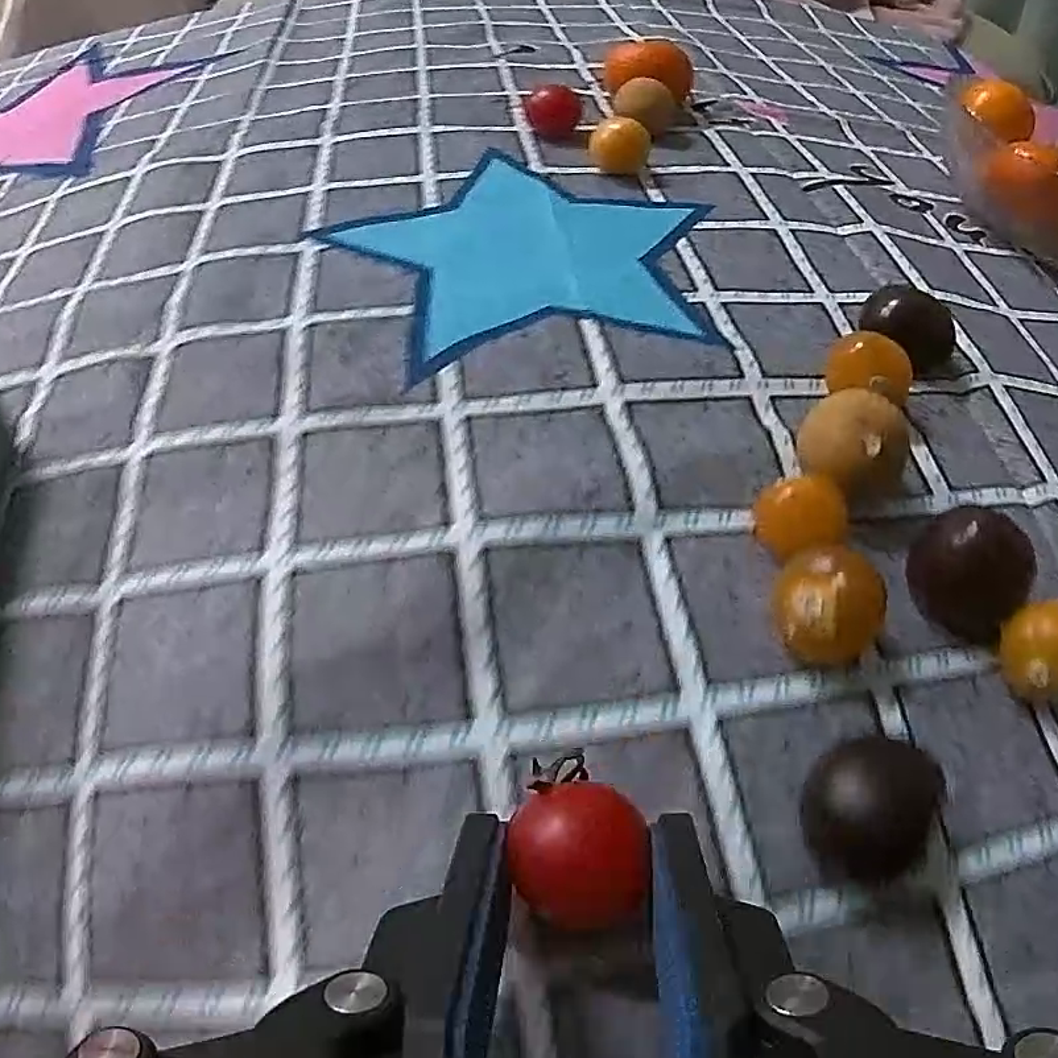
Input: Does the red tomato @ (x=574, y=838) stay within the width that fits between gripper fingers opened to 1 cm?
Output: Nope
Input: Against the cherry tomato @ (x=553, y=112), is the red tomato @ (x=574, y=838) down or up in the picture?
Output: Down
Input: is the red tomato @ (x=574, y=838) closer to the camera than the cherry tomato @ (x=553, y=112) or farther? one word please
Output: Closer
